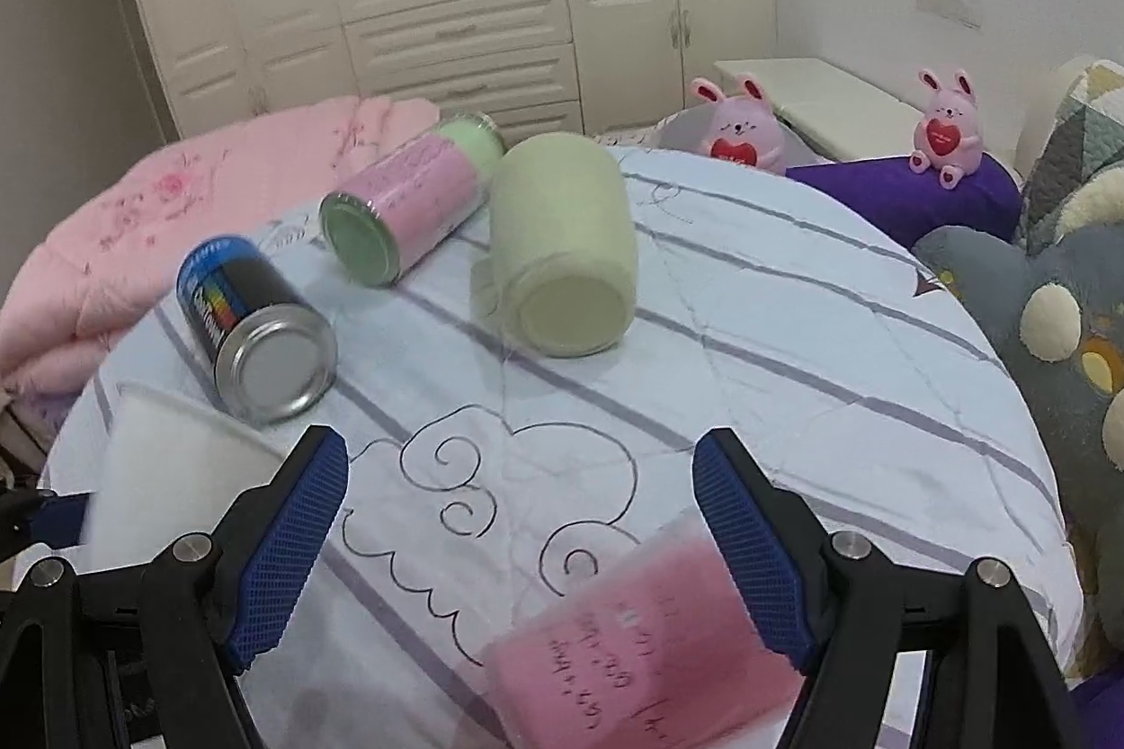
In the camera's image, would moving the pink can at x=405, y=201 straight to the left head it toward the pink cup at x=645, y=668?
no
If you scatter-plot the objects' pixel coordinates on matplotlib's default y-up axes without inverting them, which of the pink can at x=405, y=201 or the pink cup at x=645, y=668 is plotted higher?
the pink cup
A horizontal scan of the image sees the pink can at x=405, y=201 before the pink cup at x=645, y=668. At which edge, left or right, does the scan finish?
right
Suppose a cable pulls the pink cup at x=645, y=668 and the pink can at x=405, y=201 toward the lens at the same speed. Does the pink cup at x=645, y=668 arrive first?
yes
